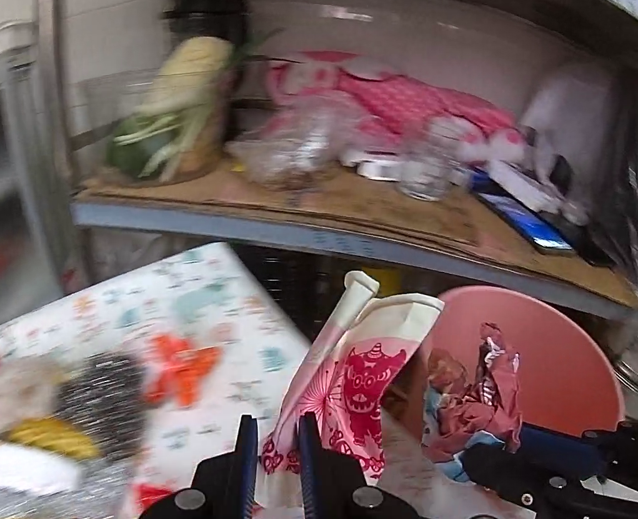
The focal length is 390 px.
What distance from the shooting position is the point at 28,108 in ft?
1.32

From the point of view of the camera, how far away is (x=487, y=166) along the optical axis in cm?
60.6

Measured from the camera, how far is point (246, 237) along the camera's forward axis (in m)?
0.46

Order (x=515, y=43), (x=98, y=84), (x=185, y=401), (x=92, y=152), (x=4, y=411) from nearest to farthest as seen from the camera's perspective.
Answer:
1. (x=4, y=411)
2. (x=185, y=401)
3. (x=98, y=84)
4. (x=92, y=152)
5. (x=515, y=43)

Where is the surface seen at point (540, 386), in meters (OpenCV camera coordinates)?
(0.268, 0.136, 0.385)

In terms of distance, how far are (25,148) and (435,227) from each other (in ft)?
1.87

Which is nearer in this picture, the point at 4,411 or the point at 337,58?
the point at 4,411

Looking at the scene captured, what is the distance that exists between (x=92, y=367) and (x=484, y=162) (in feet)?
2.08

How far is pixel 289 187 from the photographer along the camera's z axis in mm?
471

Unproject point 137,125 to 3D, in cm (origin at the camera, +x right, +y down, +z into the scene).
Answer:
(-22.5, -18.2, 43.7)

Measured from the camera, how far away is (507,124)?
1.943 ft

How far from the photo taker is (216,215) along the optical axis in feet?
1.47

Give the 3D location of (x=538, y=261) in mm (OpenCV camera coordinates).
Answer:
(270, -8, 419)

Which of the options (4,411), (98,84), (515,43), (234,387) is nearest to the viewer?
(4,411)

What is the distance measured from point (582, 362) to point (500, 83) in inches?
21.56

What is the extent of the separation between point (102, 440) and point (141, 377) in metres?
0.05

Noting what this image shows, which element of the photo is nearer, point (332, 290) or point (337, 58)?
point (337, 58)

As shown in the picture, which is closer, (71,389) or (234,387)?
(71,389)

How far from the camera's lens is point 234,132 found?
0.57m

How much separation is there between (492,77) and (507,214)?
0.34m

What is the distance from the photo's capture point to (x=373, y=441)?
122 mm

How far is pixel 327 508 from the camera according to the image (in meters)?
0.07

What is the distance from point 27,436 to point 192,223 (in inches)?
12.78
